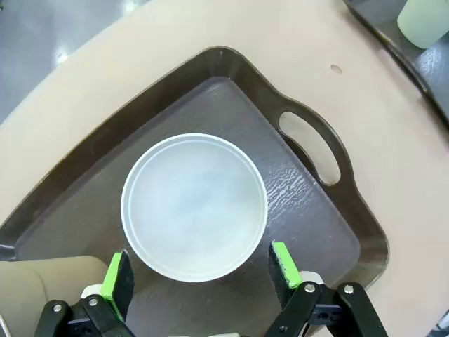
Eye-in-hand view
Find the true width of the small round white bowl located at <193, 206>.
For the small round white bowl located at <193, 206>, the width is 11.5 cm.
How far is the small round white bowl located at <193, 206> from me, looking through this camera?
The small round white bowl located at <193, 206> appears at a camera distance of 23.4 cm.
